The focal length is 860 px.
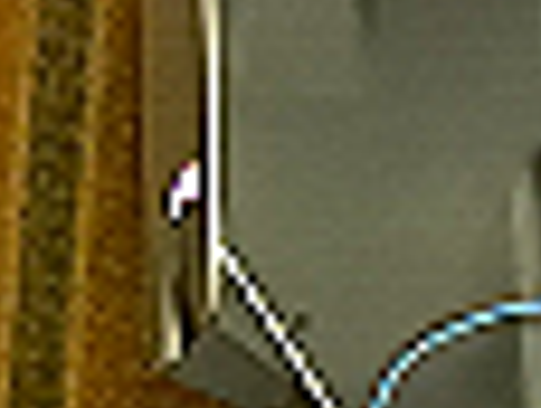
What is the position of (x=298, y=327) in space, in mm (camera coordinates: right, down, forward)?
(16, 66, 454)

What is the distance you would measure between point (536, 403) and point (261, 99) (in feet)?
0.745

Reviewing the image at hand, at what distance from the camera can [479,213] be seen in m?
0.487

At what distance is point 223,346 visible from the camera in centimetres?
45.0

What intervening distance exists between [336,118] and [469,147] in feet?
0.262

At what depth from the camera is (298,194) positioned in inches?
18.64

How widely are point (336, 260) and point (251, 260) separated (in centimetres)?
4.7

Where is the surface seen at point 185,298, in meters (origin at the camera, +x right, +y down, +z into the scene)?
(-0.047, 0.054, 0.489)

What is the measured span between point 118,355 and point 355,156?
346 mm

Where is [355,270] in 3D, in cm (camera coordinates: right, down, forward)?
(4.7, 3.7, 46.9)

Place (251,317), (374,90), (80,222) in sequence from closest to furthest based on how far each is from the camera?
1. (251,317)
2. (374,90)
3. (80,222)

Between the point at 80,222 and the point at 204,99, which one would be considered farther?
the point at 80,222

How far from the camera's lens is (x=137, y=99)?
0.749 metres

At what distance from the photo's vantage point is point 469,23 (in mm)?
510

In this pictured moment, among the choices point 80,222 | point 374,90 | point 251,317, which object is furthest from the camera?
point 80,222

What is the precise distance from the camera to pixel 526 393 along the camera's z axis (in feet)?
1.522

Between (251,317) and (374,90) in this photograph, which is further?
(374,90)

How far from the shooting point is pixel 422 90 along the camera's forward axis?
19.61 inches

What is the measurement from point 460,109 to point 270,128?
0.370 feet

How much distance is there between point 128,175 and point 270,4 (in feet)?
0.979

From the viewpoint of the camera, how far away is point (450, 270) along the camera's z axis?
47.8 cm

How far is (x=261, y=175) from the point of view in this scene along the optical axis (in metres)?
0.471
